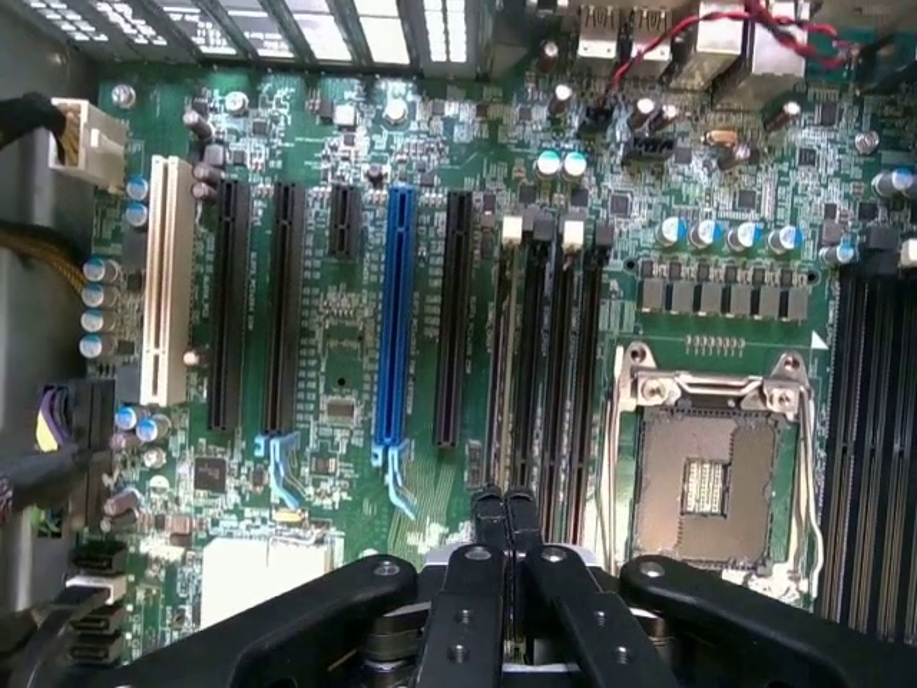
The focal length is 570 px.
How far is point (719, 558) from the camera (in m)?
0.205
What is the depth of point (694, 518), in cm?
20.5
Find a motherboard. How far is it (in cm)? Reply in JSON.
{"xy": [387, 297], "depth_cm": 20.0}
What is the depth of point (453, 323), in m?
0.202
